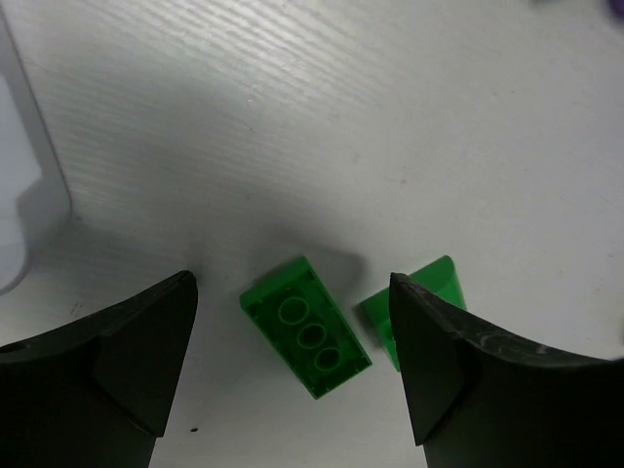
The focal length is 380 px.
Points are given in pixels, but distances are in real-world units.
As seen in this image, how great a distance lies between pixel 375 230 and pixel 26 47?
136 mm

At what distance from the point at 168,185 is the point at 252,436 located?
13.3 cm

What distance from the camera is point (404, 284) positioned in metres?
0.127

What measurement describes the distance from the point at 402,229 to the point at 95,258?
12.4cm

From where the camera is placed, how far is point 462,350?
7.9 centimetres

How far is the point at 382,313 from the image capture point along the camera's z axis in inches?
6.76

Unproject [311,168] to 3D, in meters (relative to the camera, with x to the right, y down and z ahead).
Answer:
(0.003, -0.027, 0.148)

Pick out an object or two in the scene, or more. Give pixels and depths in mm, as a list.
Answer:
- rounded green brick (445, 279): 170 mm

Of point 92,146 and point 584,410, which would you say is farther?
point 92,146

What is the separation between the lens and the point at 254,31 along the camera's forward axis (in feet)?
0.412

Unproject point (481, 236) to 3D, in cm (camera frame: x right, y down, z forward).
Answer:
(8.4, -0.1, 18.2)

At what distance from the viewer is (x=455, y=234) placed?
0.178 meters

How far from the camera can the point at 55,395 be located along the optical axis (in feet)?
0.218

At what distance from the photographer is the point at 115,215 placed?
136 millimetres

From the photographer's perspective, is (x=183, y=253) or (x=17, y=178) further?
(x=183, y=253)

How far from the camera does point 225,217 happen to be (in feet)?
0.482

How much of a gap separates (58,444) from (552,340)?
0.249 m
